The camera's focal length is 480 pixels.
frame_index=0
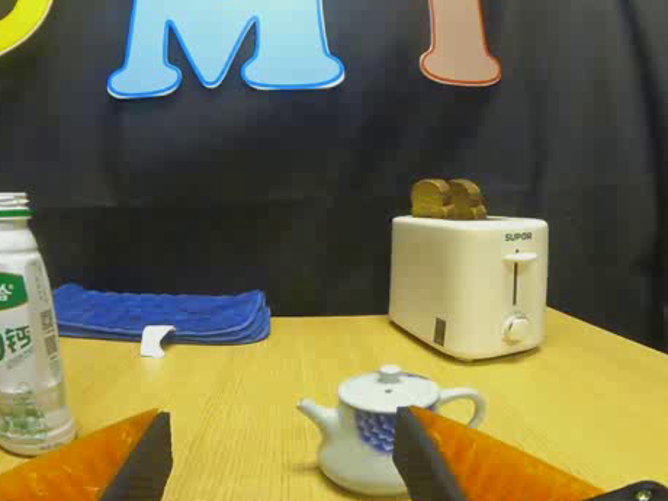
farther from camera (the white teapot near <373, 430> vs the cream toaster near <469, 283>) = cream toaster
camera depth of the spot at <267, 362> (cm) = 47.6
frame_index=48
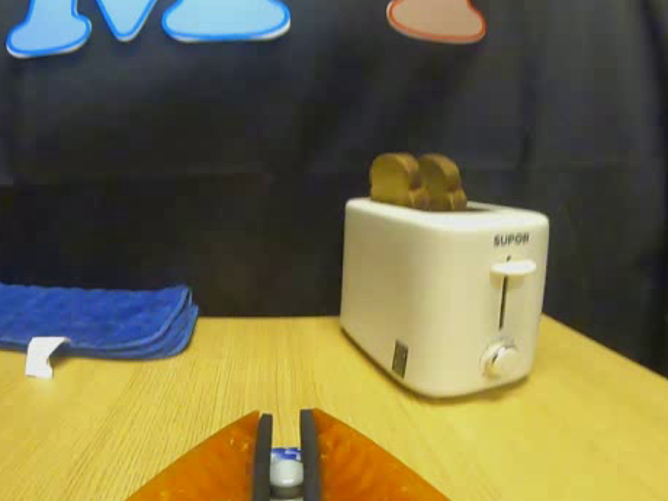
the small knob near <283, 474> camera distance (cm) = 10.5
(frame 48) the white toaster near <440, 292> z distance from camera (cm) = 33.0
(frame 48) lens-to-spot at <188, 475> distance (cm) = 10.1
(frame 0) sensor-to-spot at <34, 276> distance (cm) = 23.4
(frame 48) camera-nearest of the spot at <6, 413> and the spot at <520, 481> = spot at <520, 481>
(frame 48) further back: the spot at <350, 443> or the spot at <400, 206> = spot at <400, 206>
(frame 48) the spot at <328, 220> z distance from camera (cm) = 55.3
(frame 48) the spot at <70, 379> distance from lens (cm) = 34.8
